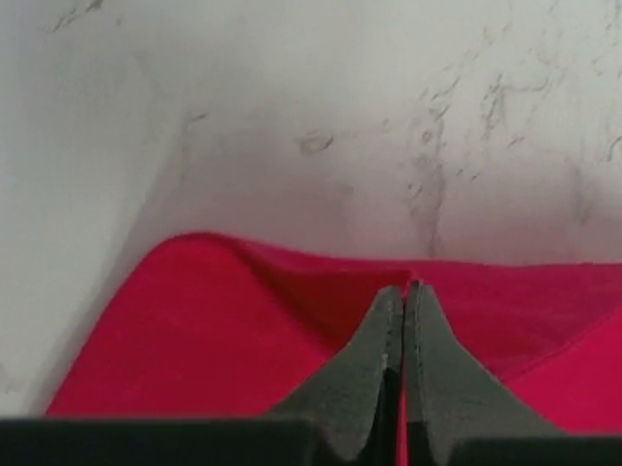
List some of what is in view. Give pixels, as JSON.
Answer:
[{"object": "shirt", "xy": [607, 337]}]

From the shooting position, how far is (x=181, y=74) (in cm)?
18.7

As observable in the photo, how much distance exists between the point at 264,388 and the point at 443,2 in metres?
0.14

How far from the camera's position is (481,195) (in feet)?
0.80

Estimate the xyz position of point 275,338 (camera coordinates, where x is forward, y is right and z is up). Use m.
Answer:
(0.208, -0.010, -0.032)

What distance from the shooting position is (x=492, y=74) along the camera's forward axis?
23.5cm

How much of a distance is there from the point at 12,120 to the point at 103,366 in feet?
0.22

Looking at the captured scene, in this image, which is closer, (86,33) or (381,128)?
(86,33)

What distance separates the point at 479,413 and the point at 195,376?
133 mm

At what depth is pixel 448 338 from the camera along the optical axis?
0.11 metres

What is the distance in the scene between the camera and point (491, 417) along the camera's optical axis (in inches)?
3.03

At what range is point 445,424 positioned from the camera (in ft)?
0.25

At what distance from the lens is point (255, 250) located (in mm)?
203

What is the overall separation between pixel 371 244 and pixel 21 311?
105 millimetres

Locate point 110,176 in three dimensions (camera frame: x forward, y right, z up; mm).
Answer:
(185, -52, 15)

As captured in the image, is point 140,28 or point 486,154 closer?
point 140,28

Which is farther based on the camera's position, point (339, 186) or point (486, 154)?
point (486, 154)

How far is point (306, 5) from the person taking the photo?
199mm
